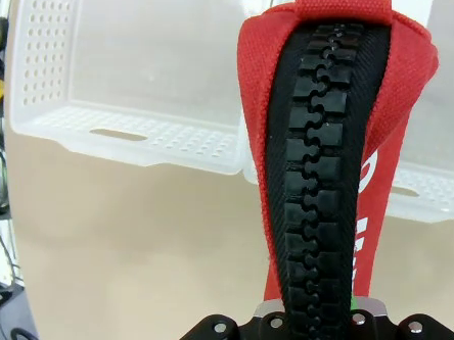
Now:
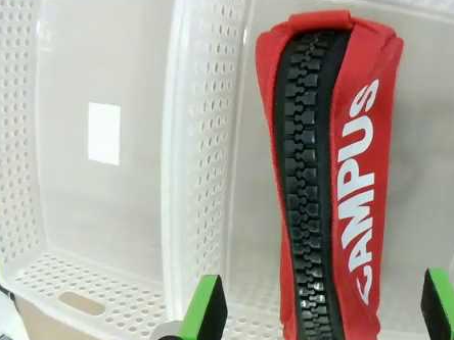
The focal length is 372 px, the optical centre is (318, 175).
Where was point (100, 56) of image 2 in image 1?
out of view
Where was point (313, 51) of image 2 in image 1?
moved
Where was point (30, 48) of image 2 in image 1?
out of view
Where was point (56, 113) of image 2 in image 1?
out of view
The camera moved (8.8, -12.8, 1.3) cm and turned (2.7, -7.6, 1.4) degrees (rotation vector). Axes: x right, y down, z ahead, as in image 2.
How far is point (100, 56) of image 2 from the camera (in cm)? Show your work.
Same point in image 1: out of view, so can't triangulate
Depth ≈ 25.8 cm
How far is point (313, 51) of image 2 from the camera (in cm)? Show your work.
Same point in image 1: it moved, so can't triangulate
Depth ≈ 15.8 cm
